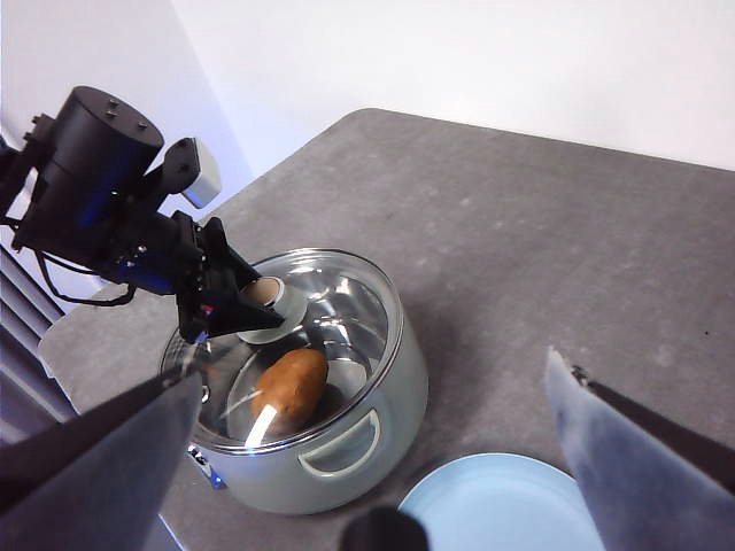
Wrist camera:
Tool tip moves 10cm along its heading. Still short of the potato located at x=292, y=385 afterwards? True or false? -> true
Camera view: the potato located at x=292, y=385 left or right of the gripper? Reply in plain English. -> The potato located at x=292, y=385 is positioned to the gripper's left.
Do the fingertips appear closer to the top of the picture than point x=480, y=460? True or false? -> True.
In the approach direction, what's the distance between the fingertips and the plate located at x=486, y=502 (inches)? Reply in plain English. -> Depth-wise, along the approach, the plate located at x=486, y=502 lies in front of the fingers by 9.6in.
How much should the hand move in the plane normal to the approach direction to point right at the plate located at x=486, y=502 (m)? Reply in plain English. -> To center the plate located at x=486, y=502 on the tool axis, the gripper moves 0.099m to the right and 0.287m down.
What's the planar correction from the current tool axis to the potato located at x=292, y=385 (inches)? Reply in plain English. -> The sideways and vertical offset from the gripper's axis to the potato located at x=292, y=385 is 3.1in to the left and 8.0in down.
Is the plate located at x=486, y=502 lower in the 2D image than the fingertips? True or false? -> True.
